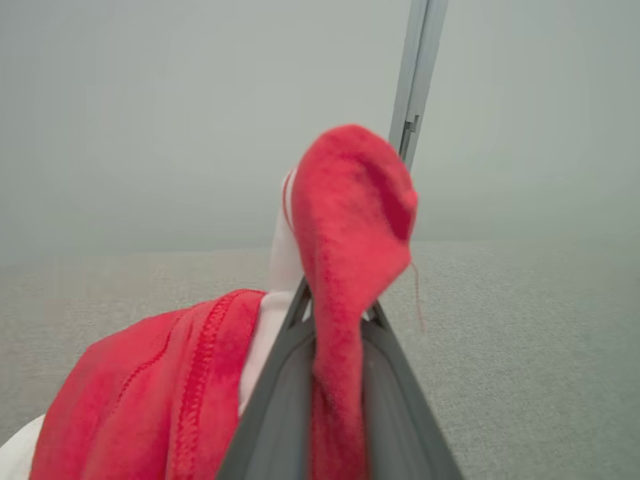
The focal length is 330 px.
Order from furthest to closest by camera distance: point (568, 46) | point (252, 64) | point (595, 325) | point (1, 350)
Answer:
point (568, 46) → point (252, 64) → point (595, 325) → point (1, 350)

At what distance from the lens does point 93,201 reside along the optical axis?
65.1cm

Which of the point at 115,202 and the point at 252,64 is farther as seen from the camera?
the point at 115,202

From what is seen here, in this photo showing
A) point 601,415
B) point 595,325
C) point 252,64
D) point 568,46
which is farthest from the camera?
point 568,46

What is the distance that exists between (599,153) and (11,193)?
4.217 feet

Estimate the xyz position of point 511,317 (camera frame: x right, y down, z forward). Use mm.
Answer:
(199, 81, 323)

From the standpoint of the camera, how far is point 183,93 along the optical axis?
58.6 cm

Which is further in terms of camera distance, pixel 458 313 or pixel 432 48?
pixel 432 48

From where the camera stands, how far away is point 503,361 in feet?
0.888

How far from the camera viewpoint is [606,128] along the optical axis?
0.738 metres

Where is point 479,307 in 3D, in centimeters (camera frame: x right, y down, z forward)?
(17.1, 7.2, 33.8)

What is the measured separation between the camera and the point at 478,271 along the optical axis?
0.408 metres

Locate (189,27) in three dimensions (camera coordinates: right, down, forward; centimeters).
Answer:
(-20.7, -34.0, 54.0)

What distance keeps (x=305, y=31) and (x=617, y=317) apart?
61.2cm

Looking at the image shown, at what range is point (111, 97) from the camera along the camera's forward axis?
22.51 inches

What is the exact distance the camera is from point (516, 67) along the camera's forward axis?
64.9 cm

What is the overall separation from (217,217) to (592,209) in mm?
988

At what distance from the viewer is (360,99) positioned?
0.634 meters

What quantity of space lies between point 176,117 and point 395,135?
418 mm

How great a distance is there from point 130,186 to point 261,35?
0.367m

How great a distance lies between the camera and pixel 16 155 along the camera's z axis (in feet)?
1.940

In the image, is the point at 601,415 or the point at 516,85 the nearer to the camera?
the point at 601,415

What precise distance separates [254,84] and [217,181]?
0.642 ft
